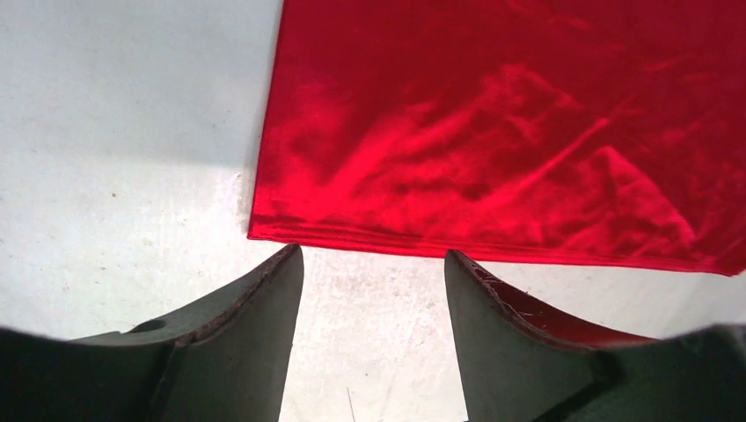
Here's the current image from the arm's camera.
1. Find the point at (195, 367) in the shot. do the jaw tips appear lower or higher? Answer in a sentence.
The jaw tips are higher in the shot.
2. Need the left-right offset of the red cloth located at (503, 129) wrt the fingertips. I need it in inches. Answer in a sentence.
The arm's lateral step to align the jaws with the red cloth located at (503, 129) is 2.8 inches to the right.
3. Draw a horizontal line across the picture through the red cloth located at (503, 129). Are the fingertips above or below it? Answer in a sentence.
The fingertips appear below the red cloth located at (503, 129) in the picture.
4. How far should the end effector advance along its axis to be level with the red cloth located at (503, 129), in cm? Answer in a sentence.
Along where the gripper points, the separation between its tips and the red cloth located at (503, 129) is 8.0 centimetres.
